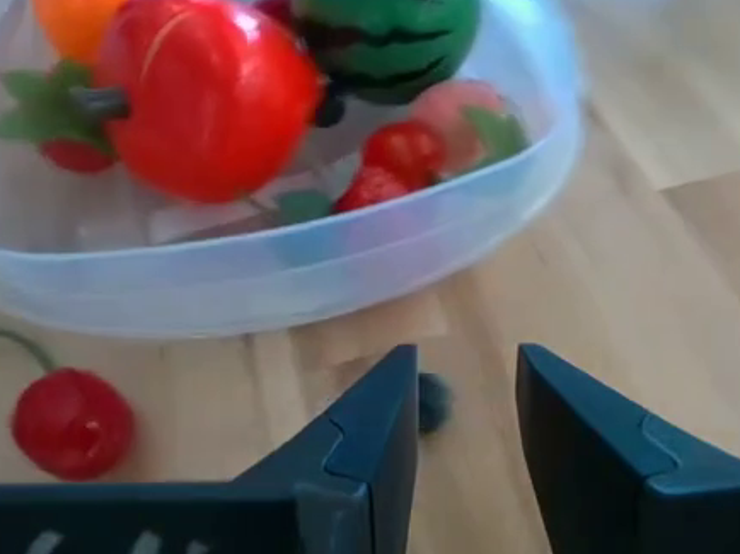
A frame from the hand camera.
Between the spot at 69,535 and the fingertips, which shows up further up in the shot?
the fingertips
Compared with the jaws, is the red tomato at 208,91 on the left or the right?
left
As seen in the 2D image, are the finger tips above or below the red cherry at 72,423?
above
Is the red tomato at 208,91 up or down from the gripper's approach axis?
up
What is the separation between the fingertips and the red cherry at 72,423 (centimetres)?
roughly 8.9 cm
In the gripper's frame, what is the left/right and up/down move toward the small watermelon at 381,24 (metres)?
left 0.021 m, up 0.067 m
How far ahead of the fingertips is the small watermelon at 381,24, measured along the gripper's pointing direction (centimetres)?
roughly 7.4 cm
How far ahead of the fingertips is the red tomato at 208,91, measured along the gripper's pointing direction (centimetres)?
roughly 4.8 cm
